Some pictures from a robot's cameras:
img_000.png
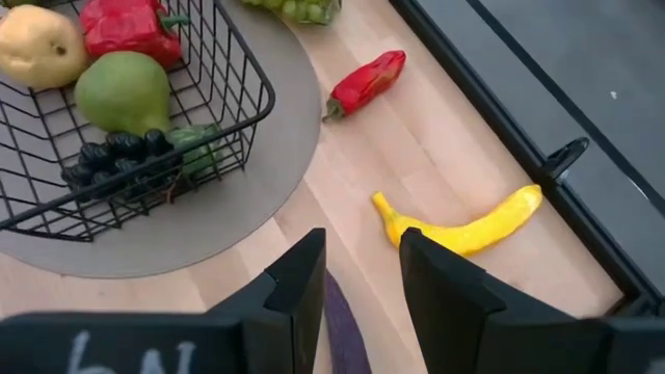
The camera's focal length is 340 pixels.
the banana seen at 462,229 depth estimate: 34.5 cm.
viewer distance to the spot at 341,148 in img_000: 38.5 cm.
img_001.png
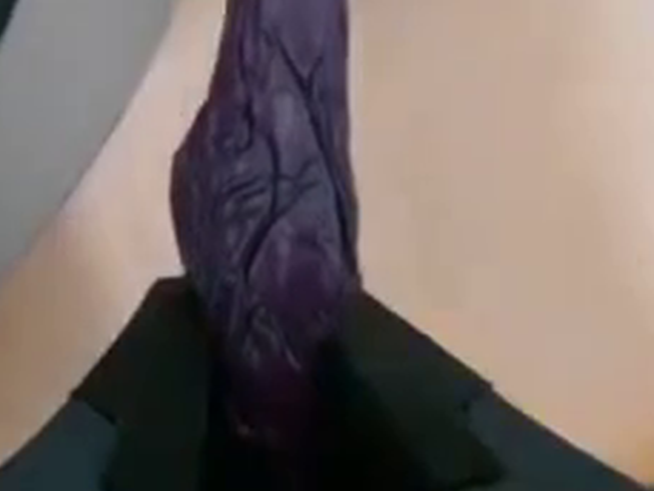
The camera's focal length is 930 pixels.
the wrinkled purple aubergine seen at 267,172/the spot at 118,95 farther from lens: The spot at 118,95.
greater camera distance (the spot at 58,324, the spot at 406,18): The spot at 406,18.
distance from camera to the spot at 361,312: 9.2 cm.
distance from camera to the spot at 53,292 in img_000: 29.0 cm.
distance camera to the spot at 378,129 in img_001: 25.7 cm.
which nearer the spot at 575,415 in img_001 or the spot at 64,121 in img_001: The spot at 64,121 in img_001.
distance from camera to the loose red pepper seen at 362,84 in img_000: 39.0 cm.
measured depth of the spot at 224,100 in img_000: 37.4 cm.
